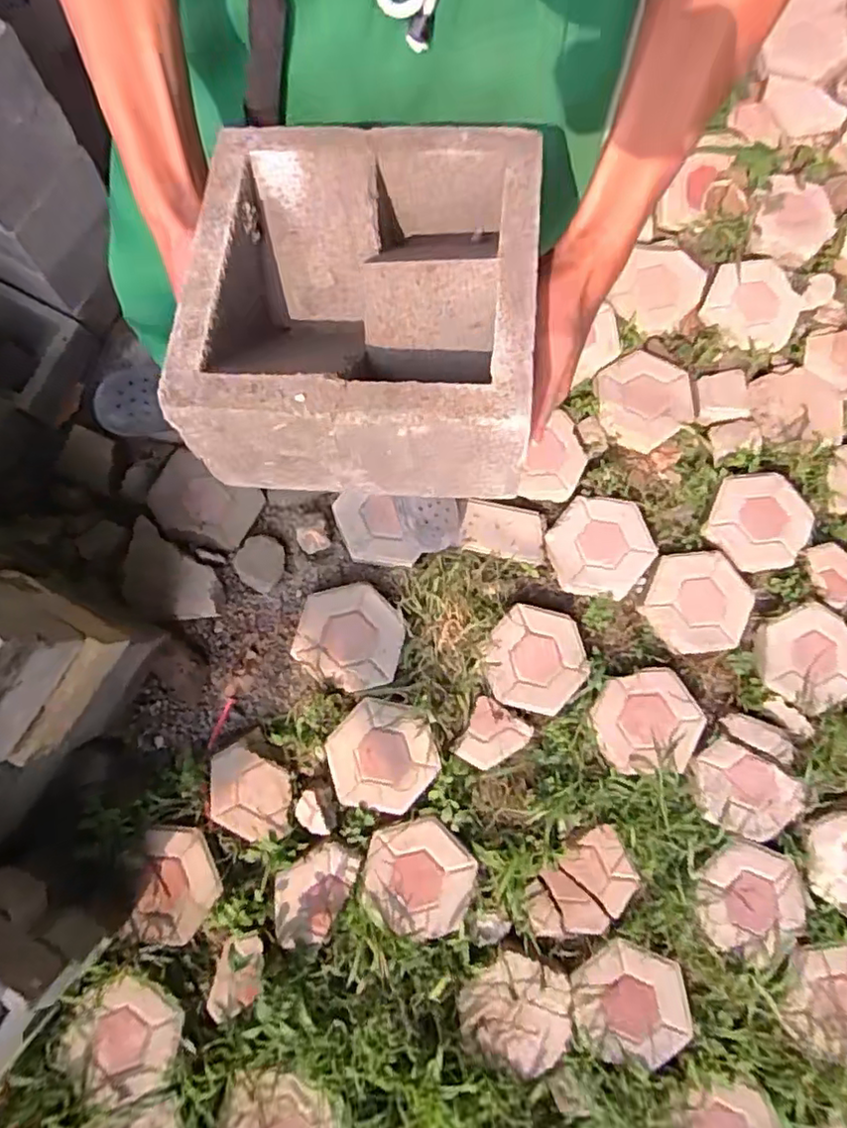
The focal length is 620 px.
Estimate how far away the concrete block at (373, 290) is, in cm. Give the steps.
Endpoints: (177, 311), (537, 311)
True size: about 22.1 cm
Size in the image = 537 - 177 = 360 px
Distance from the camera = focal length * true size / size in the image = 620 * 22.1 / 360 = 38.1 cm
